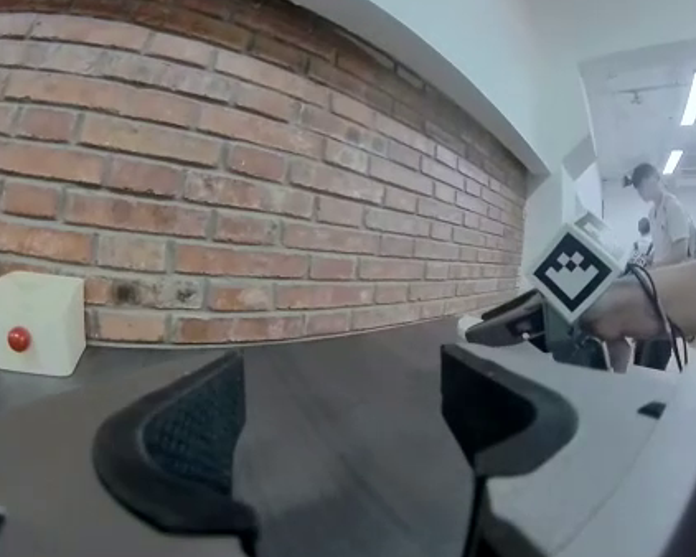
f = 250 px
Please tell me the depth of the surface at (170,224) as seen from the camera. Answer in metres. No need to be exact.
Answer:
0.34 metres
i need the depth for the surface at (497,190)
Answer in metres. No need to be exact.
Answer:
0.92 metres
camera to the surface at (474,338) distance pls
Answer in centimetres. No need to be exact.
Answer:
28 centimetres
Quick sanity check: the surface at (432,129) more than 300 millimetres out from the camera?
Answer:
yes
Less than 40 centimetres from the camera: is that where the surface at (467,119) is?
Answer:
no
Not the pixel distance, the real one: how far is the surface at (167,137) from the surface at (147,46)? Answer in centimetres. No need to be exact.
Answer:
17 centimetres
